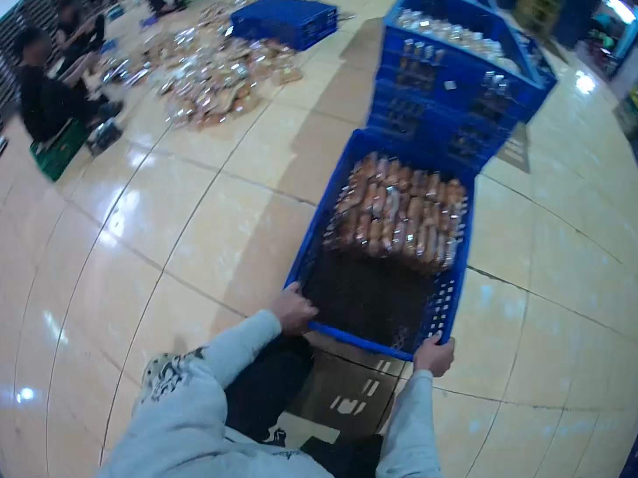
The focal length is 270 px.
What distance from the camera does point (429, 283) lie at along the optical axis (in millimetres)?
736

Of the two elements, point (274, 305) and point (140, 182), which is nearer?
point (274, 305)

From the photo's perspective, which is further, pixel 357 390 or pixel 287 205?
pixel 287 205

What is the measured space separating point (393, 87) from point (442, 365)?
0.670m

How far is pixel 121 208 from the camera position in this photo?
0.899 m

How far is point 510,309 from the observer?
2.349 feet

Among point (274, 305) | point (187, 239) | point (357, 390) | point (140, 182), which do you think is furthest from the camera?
point (140, 182)

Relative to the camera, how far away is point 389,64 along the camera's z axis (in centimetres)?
54.0

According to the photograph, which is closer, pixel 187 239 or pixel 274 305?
pixel 274 305

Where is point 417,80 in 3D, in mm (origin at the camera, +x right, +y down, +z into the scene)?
(245, -396, 554)

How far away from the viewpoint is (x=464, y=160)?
700mm

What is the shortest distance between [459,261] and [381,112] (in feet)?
1.468

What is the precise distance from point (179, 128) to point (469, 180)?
3.766ft

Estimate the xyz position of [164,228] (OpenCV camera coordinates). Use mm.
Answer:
(-550, -35, 845)

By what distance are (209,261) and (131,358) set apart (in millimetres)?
463

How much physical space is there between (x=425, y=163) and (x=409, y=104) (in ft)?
0.636

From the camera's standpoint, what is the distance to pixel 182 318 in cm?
72.0

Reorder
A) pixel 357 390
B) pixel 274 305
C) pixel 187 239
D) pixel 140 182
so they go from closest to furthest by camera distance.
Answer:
pixel 274 305
pixel 357 390
pixel 187 239
pixel 140 182

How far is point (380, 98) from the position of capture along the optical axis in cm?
62.9

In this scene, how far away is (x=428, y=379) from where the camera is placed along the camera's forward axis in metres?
0.446

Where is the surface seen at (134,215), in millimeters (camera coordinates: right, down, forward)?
(-730, -89, 878)

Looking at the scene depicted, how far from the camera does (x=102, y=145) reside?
100.9 centimetres

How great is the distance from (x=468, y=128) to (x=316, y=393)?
2.797 feet
